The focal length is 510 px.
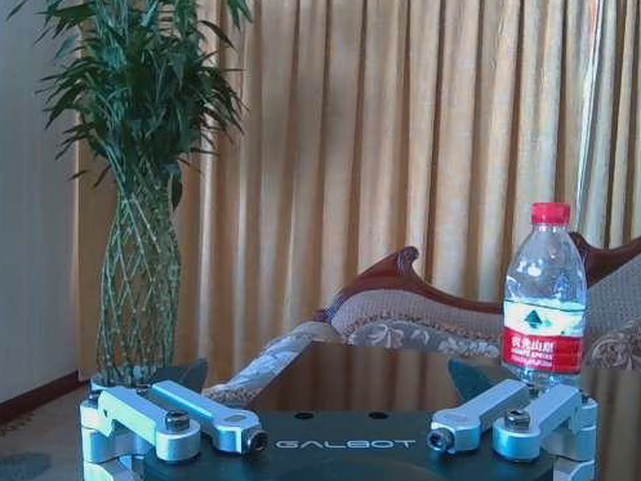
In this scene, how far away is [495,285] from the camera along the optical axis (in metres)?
2.333

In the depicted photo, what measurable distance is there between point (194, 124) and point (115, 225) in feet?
1.605

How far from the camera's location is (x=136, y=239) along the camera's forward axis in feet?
6.264

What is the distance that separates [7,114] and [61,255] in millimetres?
760

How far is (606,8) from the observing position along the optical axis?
2226mm

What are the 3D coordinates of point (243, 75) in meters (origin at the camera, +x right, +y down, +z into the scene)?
(-0.391, -0.831, 2.560)

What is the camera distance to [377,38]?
242.7cm

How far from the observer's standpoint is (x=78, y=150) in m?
2.683

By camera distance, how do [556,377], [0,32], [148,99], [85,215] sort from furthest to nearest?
[85,215], [0,32], [148,99], [556,377]

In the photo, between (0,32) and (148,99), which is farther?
(0,32)

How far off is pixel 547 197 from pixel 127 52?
1.814 m

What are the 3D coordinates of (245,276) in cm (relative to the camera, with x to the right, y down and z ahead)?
(-38.0, 18.4, 256.6)

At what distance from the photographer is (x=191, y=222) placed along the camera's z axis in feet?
8.669

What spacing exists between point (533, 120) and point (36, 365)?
104.63 inches

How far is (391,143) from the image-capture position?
95.23 inches

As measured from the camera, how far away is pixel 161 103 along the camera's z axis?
72.73 inches

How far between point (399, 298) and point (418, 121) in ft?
3.142

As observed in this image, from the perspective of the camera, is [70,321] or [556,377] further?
[70,321]

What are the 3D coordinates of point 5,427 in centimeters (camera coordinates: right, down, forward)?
(-143.2, 85.2, 223.0)

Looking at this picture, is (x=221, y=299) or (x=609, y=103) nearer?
(x=609, y=103)

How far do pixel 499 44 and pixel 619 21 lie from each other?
1.620ft

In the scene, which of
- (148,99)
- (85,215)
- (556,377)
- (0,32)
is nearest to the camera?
(556,377)

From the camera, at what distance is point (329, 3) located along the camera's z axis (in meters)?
2.470
